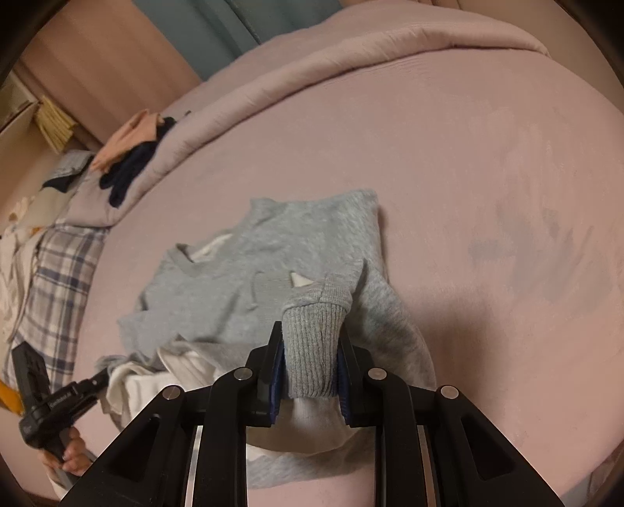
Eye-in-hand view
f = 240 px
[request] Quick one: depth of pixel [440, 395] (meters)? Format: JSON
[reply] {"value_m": 0.06}
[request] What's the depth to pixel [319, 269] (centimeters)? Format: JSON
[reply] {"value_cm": 19}
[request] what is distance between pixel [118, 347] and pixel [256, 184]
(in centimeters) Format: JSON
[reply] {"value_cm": 39}
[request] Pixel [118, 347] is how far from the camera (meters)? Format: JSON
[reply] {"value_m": 0.32}
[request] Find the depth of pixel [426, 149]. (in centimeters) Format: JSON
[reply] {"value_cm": 22}
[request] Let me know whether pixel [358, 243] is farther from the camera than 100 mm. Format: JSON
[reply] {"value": true}
